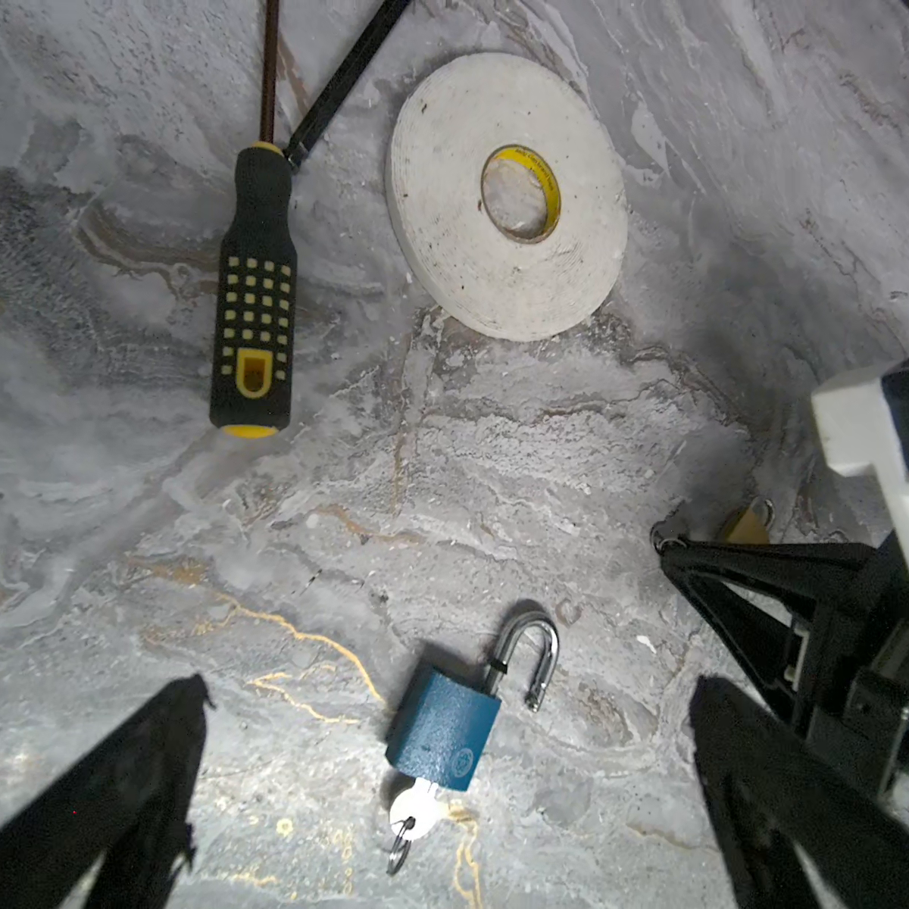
Viewing this photo on a small screen that starts at the top and scrolls down, which of the white tape roll or the padlock comes into view last?
Answer: the padlock
If paint floods the photo upward from the bottom, does the padlock stay clear of it longer than the white tape roll?
Answer: no
